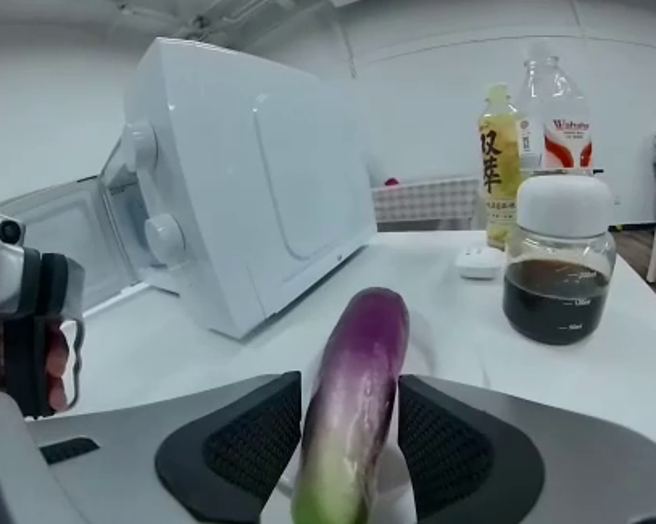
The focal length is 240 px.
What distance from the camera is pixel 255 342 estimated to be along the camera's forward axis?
0.215 m

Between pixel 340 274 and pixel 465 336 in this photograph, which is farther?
pixel 340 274

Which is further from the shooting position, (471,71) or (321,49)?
(321,49)

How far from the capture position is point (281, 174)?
8.68 inches

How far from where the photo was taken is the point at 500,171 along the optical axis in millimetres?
236

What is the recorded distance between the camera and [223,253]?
175 millimetres

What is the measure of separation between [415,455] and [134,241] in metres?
0.579

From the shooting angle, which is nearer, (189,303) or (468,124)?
(189,303)

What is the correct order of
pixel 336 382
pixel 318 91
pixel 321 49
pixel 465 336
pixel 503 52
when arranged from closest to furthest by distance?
pixel 336 382 < pixel 465 336 < pixel 318 91 < pixel 503 52 < pixel 321 49

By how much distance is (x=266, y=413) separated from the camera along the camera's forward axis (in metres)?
0.079

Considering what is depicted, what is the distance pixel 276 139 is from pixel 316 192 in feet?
0.248

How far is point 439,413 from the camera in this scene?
6.9cm

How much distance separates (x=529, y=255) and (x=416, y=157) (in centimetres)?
263.6

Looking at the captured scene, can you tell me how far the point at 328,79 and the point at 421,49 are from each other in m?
1.085

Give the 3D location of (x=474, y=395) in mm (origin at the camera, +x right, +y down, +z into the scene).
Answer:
(51, 48, 72)

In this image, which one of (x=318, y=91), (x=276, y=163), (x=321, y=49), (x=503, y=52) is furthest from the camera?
(x=321, y=49)

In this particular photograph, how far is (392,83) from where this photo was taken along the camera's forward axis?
7.079ft

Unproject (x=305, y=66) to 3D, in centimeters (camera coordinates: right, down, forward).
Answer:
(-29.8, -231.5, 241.8)

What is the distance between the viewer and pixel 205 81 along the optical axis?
0.147 m

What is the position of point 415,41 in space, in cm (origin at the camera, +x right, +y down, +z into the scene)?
(86.7, -228.5, 187.9)

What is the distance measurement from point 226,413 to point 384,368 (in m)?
0.066

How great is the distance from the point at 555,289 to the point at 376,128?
9.102 feet

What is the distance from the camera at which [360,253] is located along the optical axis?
1.240 ft
